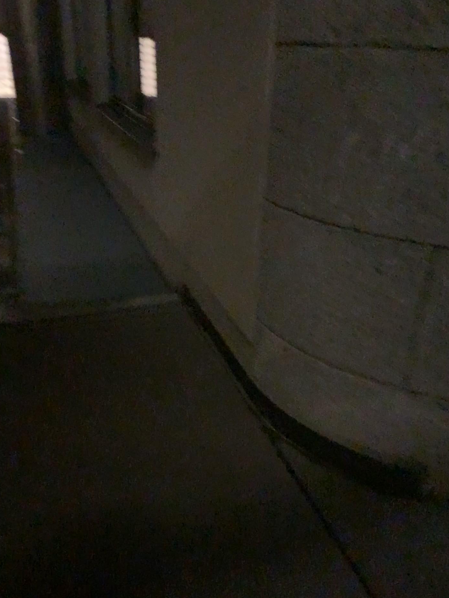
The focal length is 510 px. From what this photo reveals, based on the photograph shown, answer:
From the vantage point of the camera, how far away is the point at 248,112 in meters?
1.90

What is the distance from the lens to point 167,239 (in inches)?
132

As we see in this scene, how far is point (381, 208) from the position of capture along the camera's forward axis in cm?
152

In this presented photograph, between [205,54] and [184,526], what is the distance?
1920mm

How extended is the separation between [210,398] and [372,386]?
2.70ft

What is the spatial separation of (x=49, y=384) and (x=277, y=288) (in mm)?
1215

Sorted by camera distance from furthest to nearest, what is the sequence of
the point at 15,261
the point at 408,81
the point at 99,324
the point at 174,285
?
1. the point at 15,261
2. the point at 174,285
3. the point at 99,324
4. the point at 408,81

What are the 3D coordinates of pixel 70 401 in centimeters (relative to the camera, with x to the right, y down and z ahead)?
(-69, 46, 230)

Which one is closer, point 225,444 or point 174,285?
point 225,444

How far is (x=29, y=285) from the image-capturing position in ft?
10.9

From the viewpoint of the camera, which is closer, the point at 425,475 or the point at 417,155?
the point at 417,155

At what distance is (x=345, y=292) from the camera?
67.3 inches

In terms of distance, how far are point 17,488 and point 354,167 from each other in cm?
161

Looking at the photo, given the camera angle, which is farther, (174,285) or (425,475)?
(174,285)

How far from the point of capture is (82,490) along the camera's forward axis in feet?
6.11

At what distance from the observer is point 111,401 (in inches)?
91.0

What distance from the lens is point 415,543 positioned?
5.55 feet

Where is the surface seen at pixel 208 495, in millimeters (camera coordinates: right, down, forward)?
(-59, 707, 1851)

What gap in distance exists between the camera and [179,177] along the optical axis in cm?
289

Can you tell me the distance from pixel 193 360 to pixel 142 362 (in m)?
0.26

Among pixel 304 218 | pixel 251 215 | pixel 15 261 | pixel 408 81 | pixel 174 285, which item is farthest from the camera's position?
pixel 15 261

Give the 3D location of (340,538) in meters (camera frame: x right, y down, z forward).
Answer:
(0.38, 0.79, 1.69)

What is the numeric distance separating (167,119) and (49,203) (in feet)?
7.61
